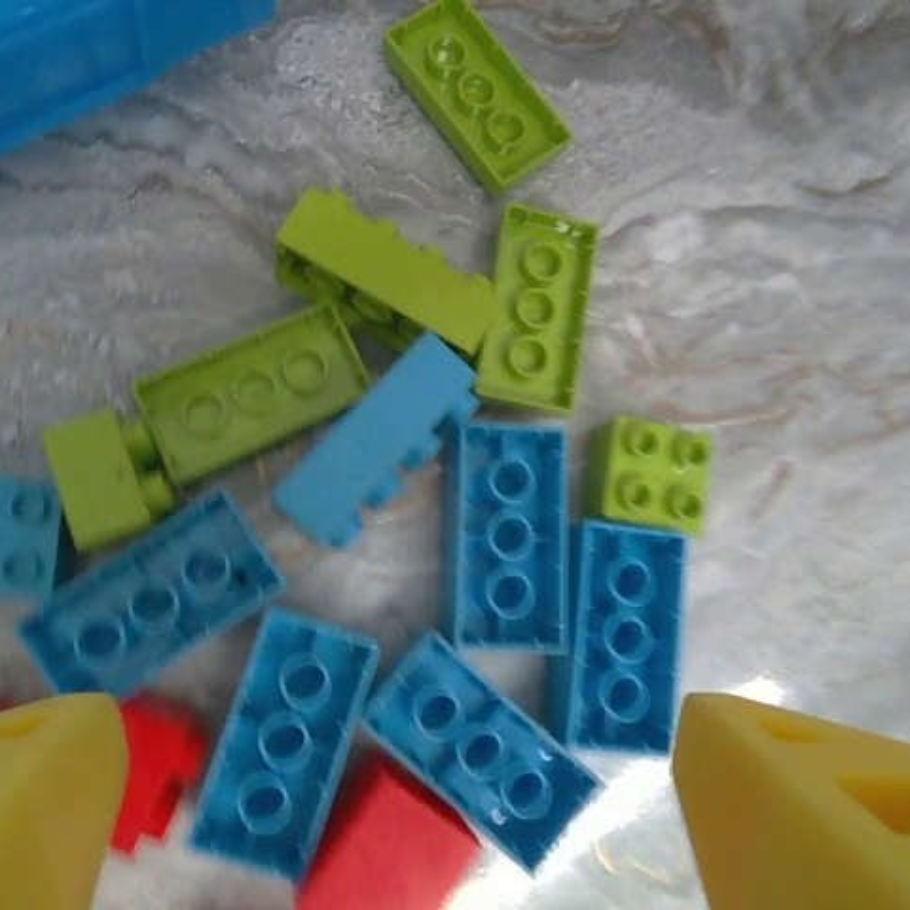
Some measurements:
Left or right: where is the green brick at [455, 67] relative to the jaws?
Right!

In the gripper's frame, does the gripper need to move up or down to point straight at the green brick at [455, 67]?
Up.

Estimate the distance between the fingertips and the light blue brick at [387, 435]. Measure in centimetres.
About 11.5 centimetres.

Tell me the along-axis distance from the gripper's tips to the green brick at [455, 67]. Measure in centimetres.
About 20.4 centimetres.

